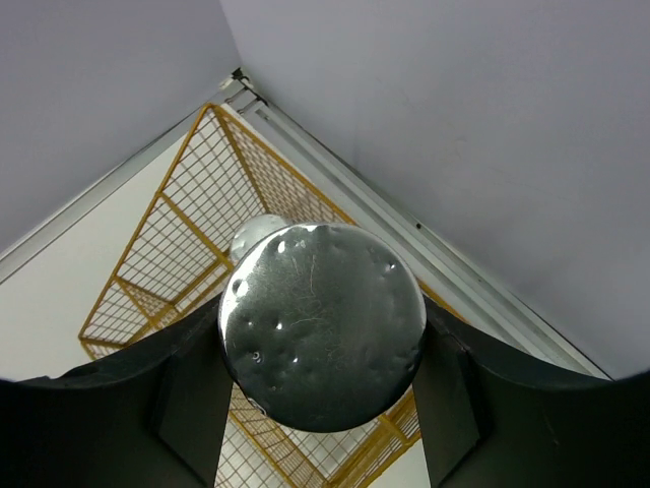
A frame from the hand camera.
<question>Looking at the wide jar, how wide is it (meters)? Leave out the unit.</question>
<answer>0.055</answer>
<question>Give me the depth of the wide jar. Give it in meters. Leave out the unit.</question>
<answer>0.105</answer>
